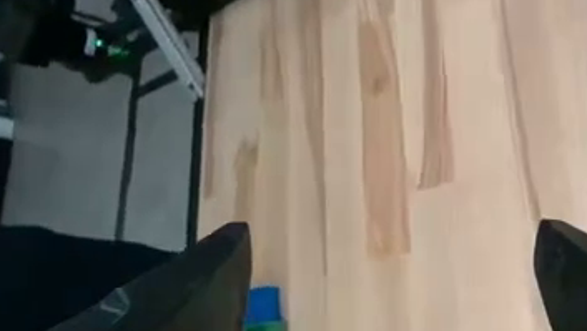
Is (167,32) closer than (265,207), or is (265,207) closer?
(265,207)

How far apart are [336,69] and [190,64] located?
0.23m

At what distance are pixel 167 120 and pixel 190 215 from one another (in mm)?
1959

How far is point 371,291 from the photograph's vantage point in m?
0.43

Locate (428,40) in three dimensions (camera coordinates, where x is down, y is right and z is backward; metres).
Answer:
(-0.106, 0.115, -0.450)

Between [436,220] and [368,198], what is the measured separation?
0.07 m

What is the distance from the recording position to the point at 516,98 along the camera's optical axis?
0.38 metres

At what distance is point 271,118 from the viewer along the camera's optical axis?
0.57 m

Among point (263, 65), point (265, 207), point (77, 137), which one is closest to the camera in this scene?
point (265, 207)

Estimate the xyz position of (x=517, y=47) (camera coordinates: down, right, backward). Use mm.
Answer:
(-89, 169, -389)

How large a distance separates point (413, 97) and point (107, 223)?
2.49m

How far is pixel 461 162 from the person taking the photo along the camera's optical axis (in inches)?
15.85

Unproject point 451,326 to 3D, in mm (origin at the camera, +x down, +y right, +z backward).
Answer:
(116, 114, -380)

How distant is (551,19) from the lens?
1.230 feet

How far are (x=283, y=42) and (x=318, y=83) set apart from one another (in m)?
0.08

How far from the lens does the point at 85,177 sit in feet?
9.85

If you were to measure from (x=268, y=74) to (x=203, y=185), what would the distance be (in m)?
0.15

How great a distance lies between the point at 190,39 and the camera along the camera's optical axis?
701mm

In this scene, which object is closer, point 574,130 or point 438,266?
point 574,130

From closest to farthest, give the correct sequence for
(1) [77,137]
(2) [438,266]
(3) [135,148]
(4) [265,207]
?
(2) [438,266], (4) [265,207], (3) [135,148], (1) [77,137]

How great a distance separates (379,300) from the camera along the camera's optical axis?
0.43 metres

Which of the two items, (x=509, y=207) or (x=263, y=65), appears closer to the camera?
(x=509, y=207)

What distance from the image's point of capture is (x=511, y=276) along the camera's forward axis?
0.36 meters
